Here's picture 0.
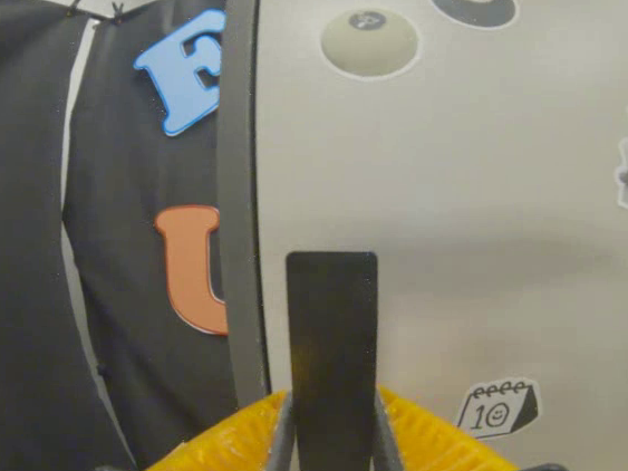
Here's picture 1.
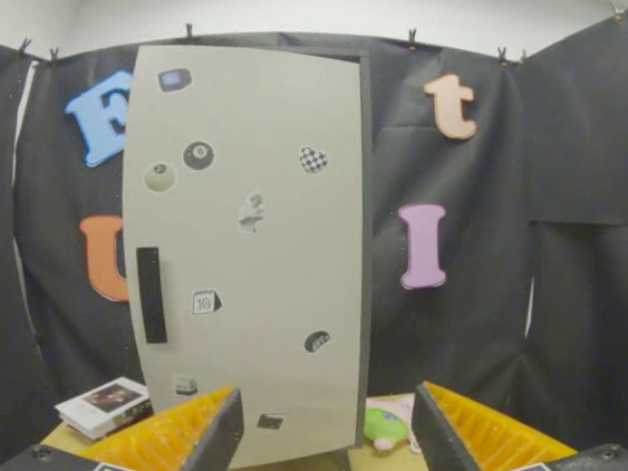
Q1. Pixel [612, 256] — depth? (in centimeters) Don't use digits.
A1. Seventy-five centimetres.

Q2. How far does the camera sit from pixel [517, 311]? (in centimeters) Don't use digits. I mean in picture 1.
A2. One hundred six centimetres.

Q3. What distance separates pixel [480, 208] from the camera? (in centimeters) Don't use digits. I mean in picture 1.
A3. One hundred two centimetres.

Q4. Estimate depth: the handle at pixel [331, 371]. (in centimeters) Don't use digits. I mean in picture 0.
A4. Twelve centimetres.

